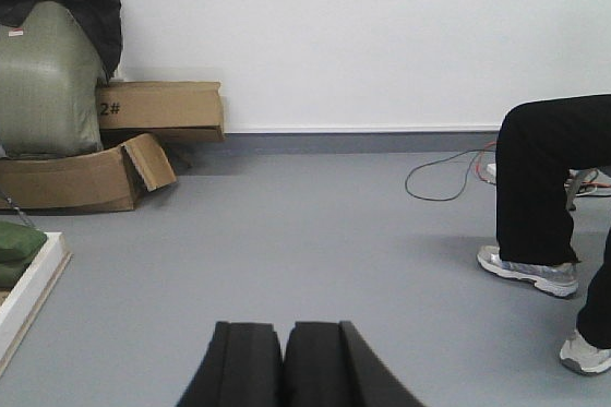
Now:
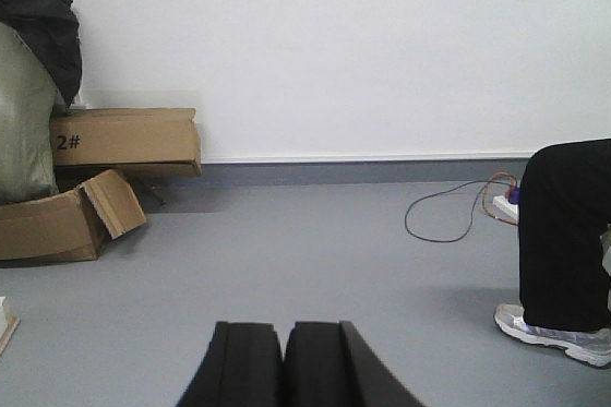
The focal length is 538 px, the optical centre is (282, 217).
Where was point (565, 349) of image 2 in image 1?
[534, 282]
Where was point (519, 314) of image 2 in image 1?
[496, 253]
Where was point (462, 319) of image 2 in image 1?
[449, 259]
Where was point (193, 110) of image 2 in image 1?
[218, 83]
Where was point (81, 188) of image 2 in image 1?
[122, 146]
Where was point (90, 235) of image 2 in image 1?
[129, 188]
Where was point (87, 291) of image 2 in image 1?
[128, 234]
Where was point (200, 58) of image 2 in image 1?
[225, 37]
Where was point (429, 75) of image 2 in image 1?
[430, 54]
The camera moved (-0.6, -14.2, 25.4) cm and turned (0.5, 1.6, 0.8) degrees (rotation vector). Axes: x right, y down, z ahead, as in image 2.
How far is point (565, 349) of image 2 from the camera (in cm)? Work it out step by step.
In image 1: (534, 282)
Lens distortion: small
Without the rotation = (534, 282) rotated by (-0.5, -1.6, -0.8) degrees = (517, 283)
Disparity in y = 283 − 349 = -66 px
Pixels from centre = 283 − 217 = 66 px
Depth = (focal length × move down − pixels from centre × move ahead) ÷ disparity = (538 × (-14.2) − 66 × 25.4) ÷ (-66) = (-7639.6 − 1676.4) ÷ (-66) = -9316 ÷ (-66) = 141.2 cm
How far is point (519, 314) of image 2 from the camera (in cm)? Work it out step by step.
In image 1: (496, 253)
Lens distortion: small
Without the rotation = (496, 253) rotated by (-0.5, -1.6, -0.8) degrees = (479, 254)
Disparity in y = 254 − 314 = -60 px
Pixels from centre = 254 − 217 = 37 px
Depth = (focal length × move down − pixels from centre × move ahead) ÷ disparity = (538 × (-14.2) − 37 × 25.4) ÷ (-60) = (-7639.6 − 939.8) ÷ (-60) = -8579.4 ÷ (-60) = 143.0 cm
